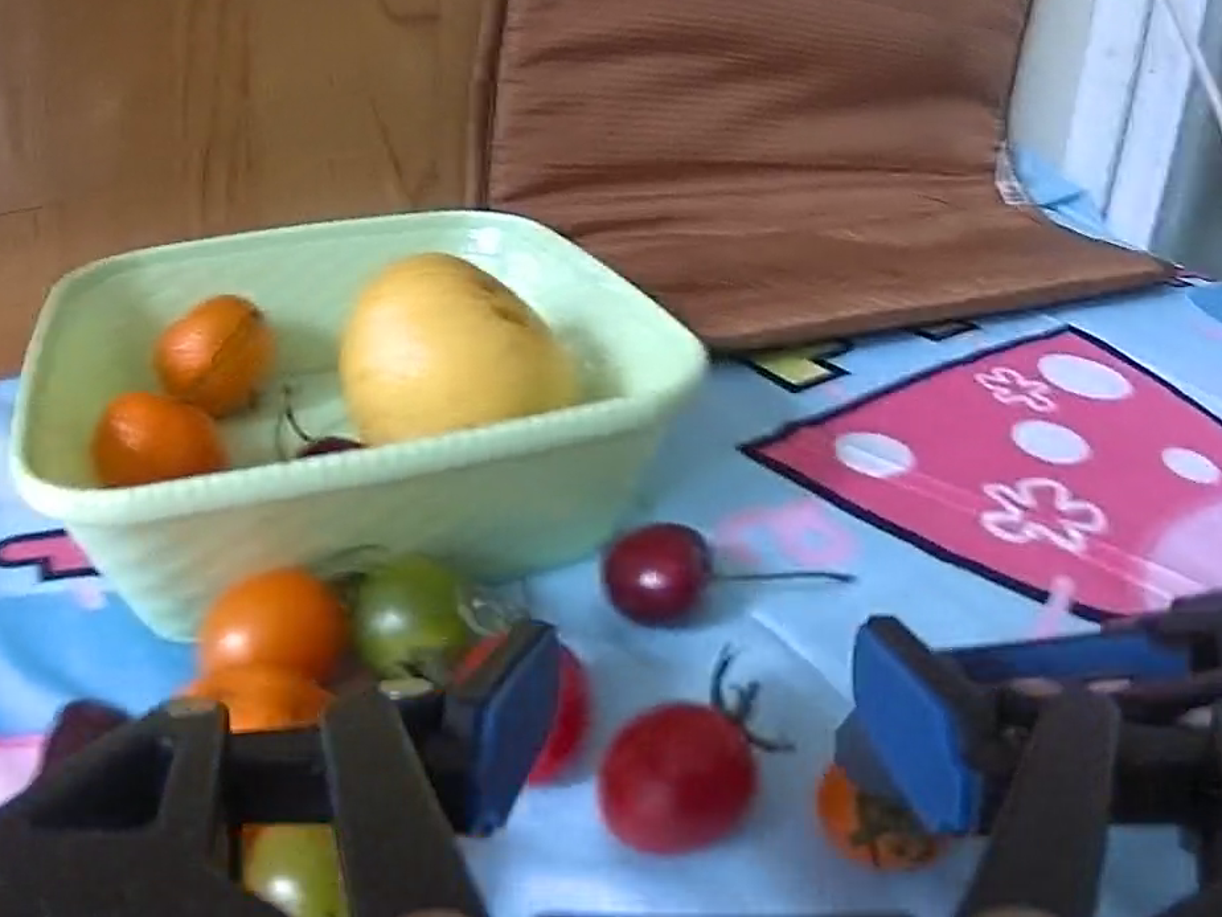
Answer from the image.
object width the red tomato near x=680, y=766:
2.9 cm
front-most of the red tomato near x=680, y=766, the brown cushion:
the red tomato
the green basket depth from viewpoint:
22.0 cm
